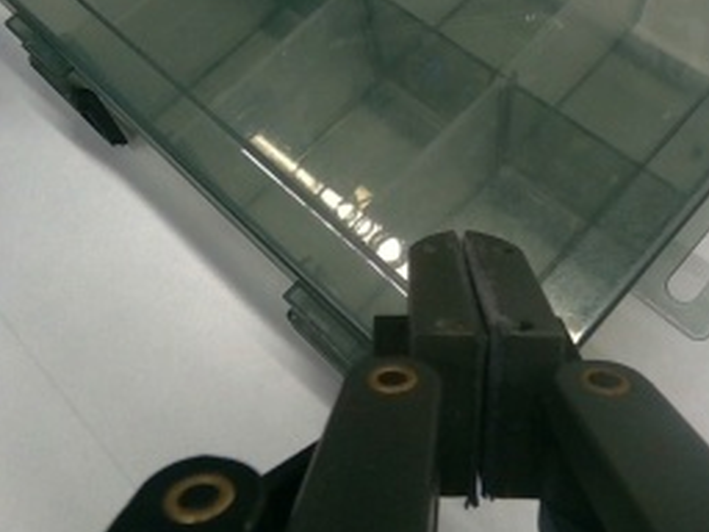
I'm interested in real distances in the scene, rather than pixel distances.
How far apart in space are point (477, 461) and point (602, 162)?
8.1 cm

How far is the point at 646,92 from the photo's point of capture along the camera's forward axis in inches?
6.74

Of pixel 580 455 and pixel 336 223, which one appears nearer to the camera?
pixel 580 455

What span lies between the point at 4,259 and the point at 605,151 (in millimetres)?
178

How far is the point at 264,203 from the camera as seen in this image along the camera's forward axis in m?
0.129

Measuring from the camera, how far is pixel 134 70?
5.81 inches

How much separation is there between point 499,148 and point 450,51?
1.13 inches

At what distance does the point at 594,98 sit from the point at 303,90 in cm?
8.6

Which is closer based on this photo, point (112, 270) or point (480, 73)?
point (480, 73)

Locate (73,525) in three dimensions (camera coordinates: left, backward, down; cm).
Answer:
(7.2, -16.2, 6.7)

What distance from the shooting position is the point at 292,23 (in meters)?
0.202

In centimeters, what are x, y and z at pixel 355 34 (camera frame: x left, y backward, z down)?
(-0.1, -16.4, -6.4)

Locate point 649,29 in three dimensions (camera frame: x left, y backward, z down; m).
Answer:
(-0.089, -0.173, -0.072)

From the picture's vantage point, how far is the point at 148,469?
163 millimetres

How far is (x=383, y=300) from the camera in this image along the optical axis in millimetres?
106

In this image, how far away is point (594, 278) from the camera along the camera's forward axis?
111mm

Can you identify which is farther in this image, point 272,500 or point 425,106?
point 425,106

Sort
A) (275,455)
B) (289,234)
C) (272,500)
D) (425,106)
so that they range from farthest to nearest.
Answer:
(425,106) → (275,455) → (289,234) → (272,500)

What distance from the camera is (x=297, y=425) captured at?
0.524 feet

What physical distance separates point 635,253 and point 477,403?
56mm

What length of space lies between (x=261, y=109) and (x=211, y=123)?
0.075 ft

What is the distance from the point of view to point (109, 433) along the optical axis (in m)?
0.169

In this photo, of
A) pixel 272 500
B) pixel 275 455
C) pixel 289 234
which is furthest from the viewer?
pixel 275 455
